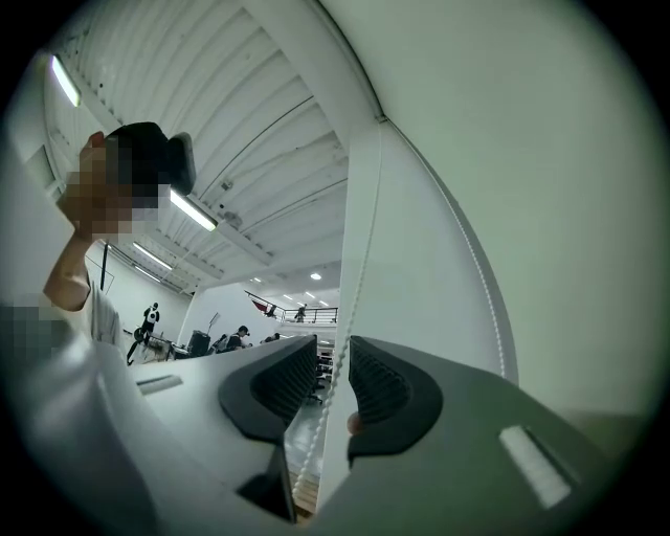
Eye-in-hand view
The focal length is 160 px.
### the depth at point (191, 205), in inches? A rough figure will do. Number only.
49

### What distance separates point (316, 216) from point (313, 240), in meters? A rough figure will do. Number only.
0.41

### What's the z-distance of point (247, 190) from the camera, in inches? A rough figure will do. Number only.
57

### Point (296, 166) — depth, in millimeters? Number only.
1238

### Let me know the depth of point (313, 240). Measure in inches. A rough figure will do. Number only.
80

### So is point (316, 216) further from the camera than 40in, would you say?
Yes.

